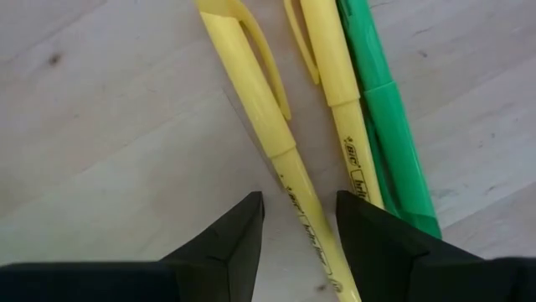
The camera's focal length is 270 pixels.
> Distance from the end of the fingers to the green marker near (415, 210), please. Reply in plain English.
The distance separating the green marker near (415, 210) from the fingertips is 4.3 cm.
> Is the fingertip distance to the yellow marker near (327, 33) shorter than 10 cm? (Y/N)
Y
